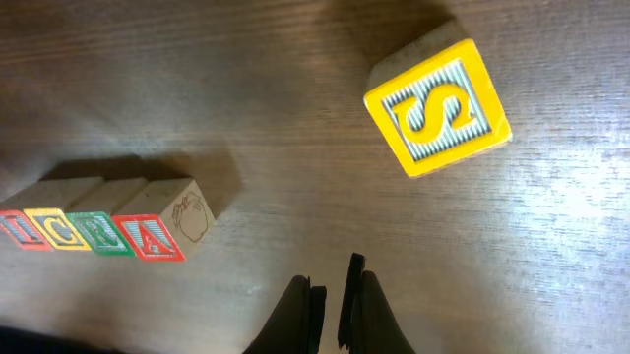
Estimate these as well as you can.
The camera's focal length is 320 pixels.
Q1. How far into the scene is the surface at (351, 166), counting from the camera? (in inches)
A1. 5.5 inches

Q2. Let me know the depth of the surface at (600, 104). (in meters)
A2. 0.103 meters

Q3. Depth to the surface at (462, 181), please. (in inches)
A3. 5.1 inches

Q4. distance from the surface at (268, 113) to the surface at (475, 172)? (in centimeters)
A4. 8.8 centimeters

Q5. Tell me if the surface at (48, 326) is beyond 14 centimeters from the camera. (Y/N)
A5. Y

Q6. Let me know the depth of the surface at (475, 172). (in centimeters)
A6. 12.6 centimeters

